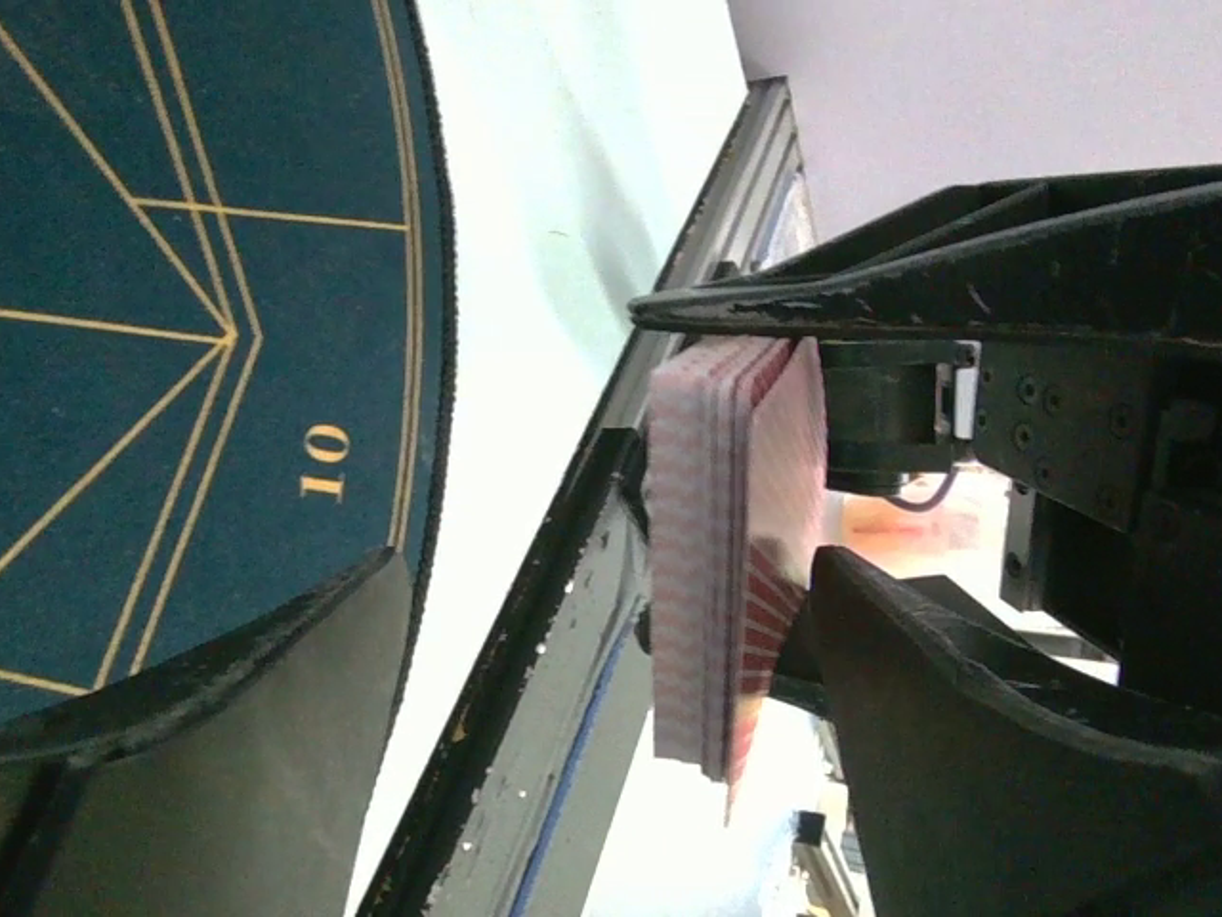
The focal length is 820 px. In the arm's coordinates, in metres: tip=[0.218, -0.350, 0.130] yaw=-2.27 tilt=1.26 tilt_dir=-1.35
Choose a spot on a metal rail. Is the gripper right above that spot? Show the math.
Metal rail: at (564, 726)
Going straight down, the gripper lands at: (601, 557)
Error right in the image: about 0.192 m (measured in the arm's xy plane; from this camera angle, the point appears left of the landing spot)
Error up in the image: about -0.112 m
Image right, in the arm's axes = (cos(yaw), sin(yaw)) = (cos(-2.27), sin(-2.27)) = (-0.644, -0.765)
Image up, in the arm's axes = (-sin(yaw), cos(yaw)) = (0.765, -0.644)
Move = error right * image right + error up * image up = 0.192 * (-0.644, -0.765) + (-0.112) * (0.765, -0.644) = (-0.209, -0.075) m
Goal = tip + move = (0.218, -0.350) + (-0.209, -0.075) = (0.009, -0.425) m
Length of the move = sqrt((-0.209)^2 + (-0.075)^2) = 0.222 m
Lined up (within 0.02 m)? 0.222 >= 0.02, so no
